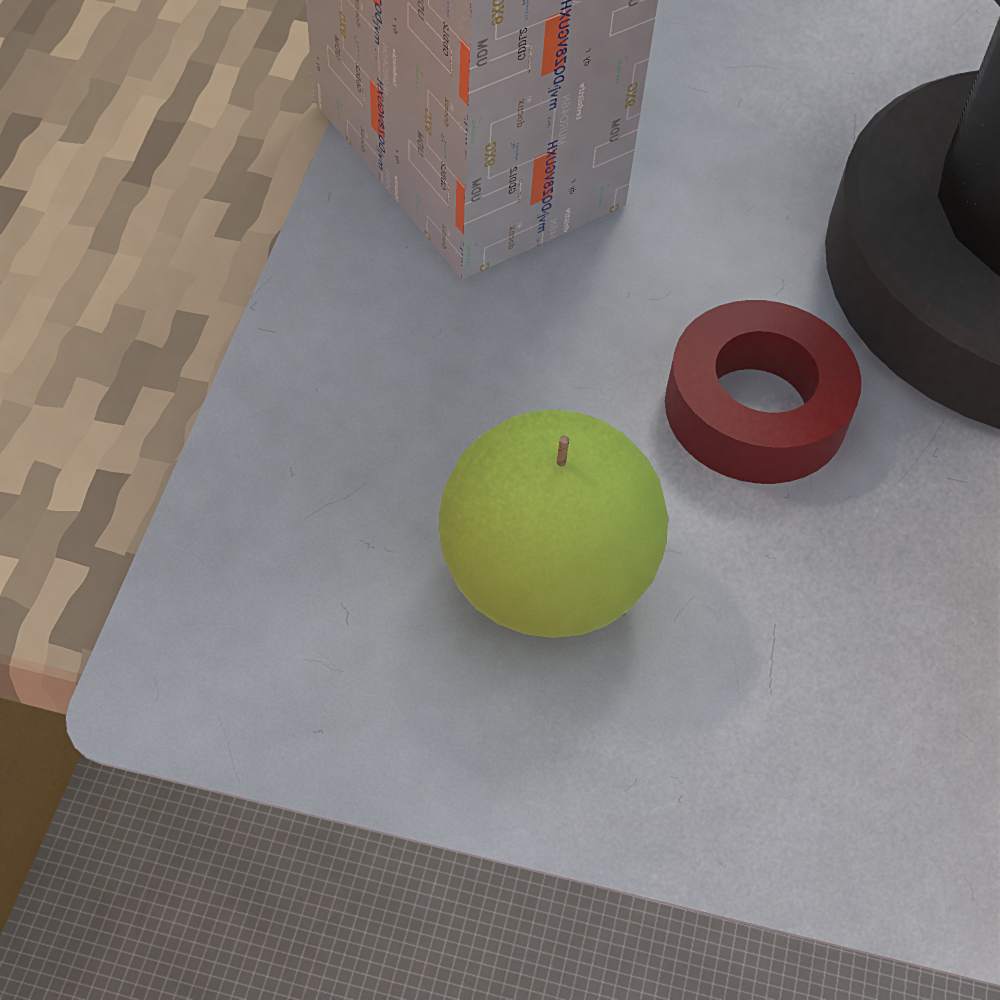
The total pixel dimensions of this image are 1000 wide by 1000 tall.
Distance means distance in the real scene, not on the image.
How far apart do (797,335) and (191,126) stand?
23.0 cm

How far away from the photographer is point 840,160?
1.791ft

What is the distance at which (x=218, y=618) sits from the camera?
43.0cm

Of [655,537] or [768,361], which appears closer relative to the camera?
[655,537]

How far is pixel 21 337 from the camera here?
48.5cm

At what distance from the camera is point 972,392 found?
468 mm

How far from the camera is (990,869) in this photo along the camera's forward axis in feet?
1.306

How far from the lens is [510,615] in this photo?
0.402 metres

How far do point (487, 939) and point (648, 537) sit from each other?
831mm

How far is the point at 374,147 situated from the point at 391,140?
0.017 m

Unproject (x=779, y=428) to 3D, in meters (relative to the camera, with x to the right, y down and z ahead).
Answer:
(0.083, -0.021, 0.453)

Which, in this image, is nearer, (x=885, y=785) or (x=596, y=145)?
(x=885, y=785)

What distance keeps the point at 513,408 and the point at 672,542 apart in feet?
0.222

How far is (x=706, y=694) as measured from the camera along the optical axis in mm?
423

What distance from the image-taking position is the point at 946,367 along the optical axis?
0.467 metres

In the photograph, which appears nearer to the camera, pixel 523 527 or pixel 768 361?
pixel 523 527

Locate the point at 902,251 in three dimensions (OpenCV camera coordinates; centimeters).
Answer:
(12.6, -7.8, 47.4)

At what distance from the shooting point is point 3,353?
18.96 inches

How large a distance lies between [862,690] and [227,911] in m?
0.843

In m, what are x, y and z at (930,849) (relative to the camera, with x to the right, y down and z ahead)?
(0.114, 0.092, 0.400)

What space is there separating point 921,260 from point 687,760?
0.177 m
